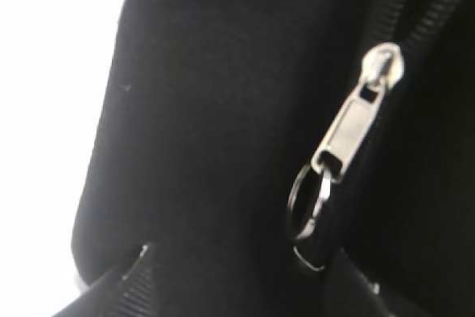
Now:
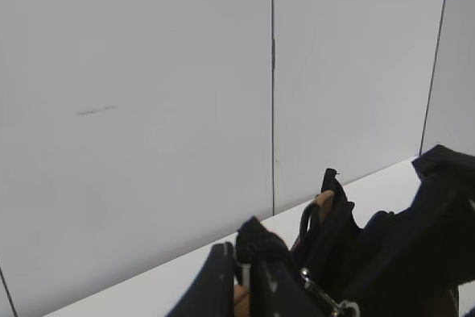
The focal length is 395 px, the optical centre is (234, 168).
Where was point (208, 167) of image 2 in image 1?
out of view
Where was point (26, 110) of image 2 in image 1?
out of view
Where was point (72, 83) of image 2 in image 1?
out of view
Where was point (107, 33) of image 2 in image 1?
out of view
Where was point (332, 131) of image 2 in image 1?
out of view
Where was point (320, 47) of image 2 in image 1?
out of view
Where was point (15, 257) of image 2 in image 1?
out of view
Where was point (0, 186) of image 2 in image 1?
out of view
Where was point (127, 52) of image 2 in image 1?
out of view
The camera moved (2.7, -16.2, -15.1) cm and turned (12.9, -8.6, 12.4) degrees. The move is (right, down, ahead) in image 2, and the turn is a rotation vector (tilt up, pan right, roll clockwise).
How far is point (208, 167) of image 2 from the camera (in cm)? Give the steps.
Match in image 1: out of view, so can't triangulate
Depth by eye ≈ 54.9 cm
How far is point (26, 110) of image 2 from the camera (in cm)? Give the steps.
Match in image 1: out of view, so can't triangulate
Depth by eye ≈ 40.0 cm
